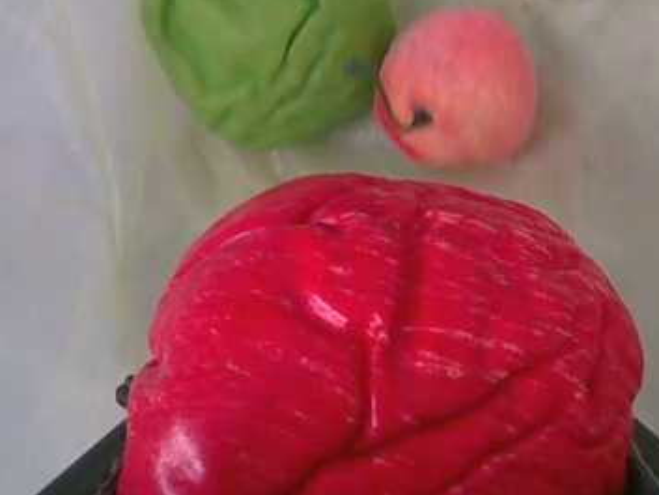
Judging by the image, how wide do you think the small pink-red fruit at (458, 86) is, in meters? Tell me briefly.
The small pink-red fruit at (458, 86) is roughly 0.040 m across.
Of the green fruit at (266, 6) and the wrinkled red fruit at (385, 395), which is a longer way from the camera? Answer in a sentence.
Of the green fruit at (266, 6) and the wrinkled red fruit at (385, 395), the one farther from the camera is the green fruit.
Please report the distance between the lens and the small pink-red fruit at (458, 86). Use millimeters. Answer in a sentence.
From where the picture was taken, the small pink-red fruit at (458, 86) is about 176 mm away.
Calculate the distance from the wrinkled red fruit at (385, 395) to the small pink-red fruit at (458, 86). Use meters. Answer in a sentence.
From the wrinkled red fruit at (385, 395) to the small pink-red fruit at (458, 86) it is 0.114 m.
